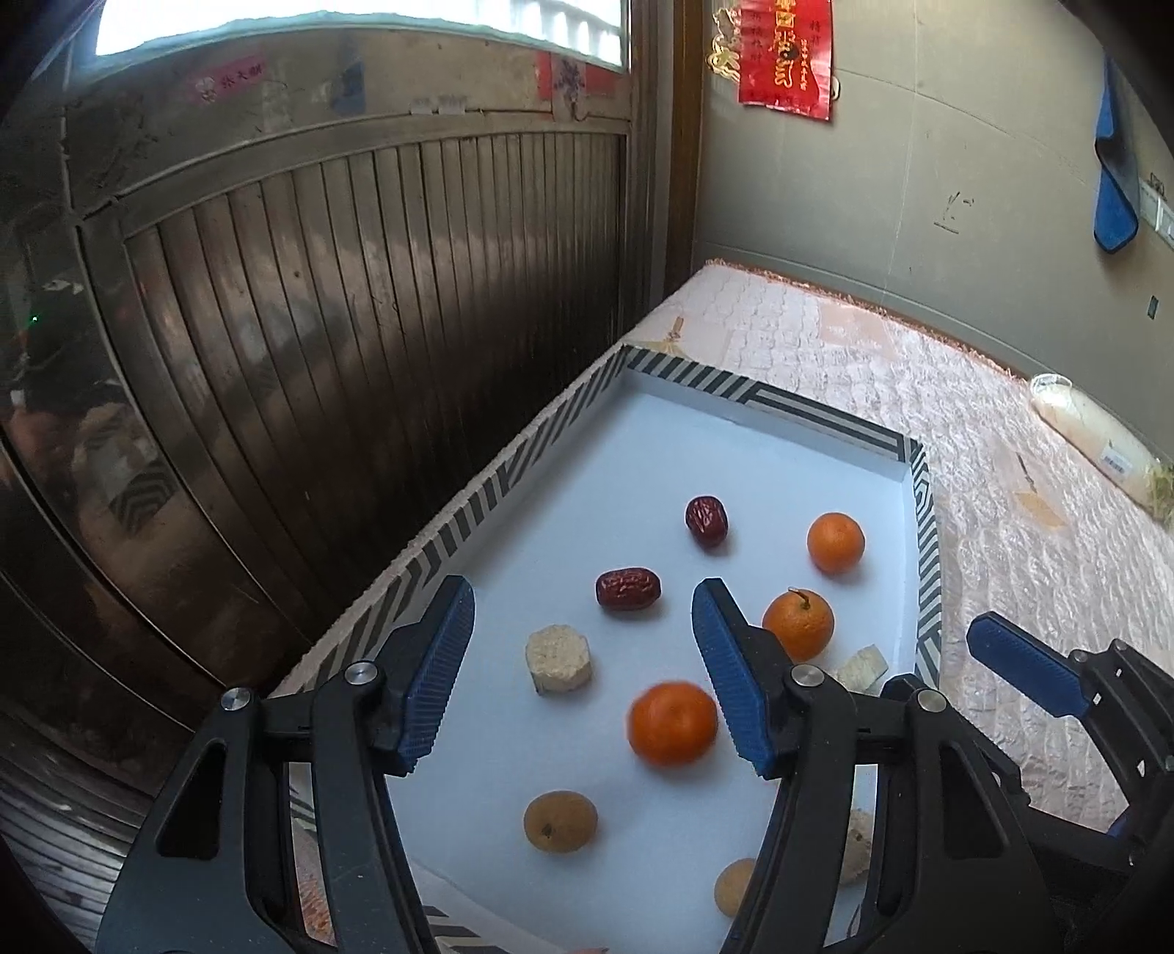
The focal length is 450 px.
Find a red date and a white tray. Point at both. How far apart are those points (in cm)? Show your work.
Red date: at (633, 588), depth ≈ 19.0 cm
White tray: at (593, 488), depth ≈ 25.4 cm
Offset across the image ≈ 4.5 cm
Depth offset = 25.4 − 19.0 = 6.4 cm
Straight-line distance = √(offset across the image² + depth offset²) = √(4.5² + 6.4²) = 7.8 cm
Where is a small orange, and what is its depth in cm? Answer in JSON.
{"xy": [674, 717], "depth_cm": 13.7}
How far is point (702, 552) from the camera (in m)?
0.22
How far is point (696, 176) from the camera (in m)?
0.66
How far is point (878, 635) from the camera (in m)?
0.18
